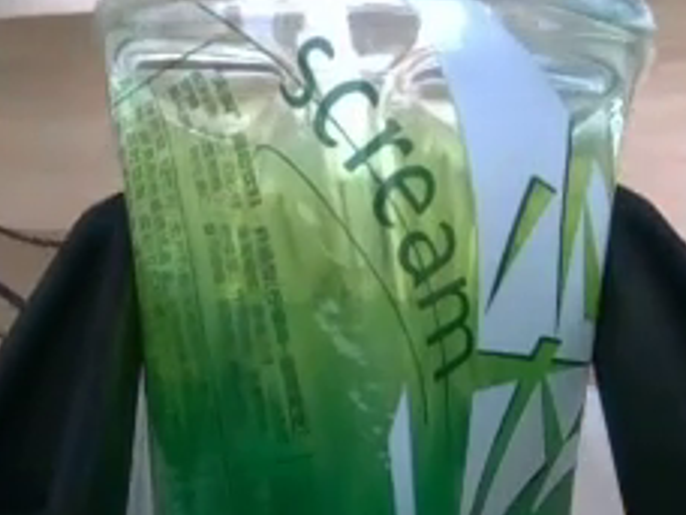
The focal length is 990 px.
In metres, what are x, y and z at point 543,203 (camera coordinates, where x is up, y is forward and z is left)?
(0.005, 0.101, -0.020)

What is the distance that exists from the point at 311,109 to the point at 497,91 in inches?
0.72

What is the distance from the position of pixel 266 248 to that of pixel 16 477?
3.2cm

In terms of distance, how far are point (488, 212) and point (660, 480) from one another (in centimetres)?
3.1

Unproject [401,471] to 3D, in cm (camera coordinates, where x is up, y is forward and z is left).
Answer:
(-2.2, 10.0, -0.6)

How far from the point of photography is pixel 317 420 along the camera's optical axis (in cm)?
9.9

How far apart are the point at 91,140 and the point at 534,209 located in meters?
0.48

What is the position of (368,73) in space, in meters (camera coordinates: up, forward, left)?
(0.017, 0.094, -0.002)

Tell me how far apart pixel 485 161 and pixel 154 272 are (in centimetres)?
3.7

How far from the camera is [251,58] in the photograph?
9.6cm

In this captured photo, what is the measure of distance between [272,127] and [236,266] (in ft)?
0.05

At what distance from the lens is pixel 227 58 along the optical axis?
9.7cm

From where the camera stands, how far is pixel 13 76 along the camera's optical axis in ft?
1.79

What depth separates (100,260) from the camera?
0.11 m

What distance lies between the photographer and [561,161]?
10.2cm

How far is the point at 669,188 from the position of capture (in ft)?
1.48

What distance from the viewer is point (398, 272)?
97 millimetres

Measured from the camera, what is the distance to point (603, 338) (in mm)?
117
